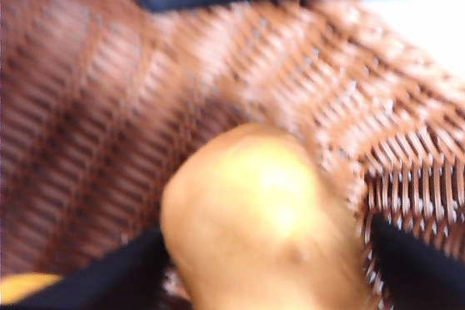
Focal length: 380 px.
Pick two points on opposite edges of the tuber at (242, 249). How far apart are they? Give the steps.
Physical size: about 5.1 cm
Opposite edges: (175, 264), (357, 226)
Apparent size = sqrt((357 - 175)^2 + (264 - 226)^2) = 186 px
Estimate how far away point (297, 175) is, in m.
0.100
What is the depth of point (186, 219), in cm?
9.7
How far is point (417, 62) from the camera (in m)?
0.156
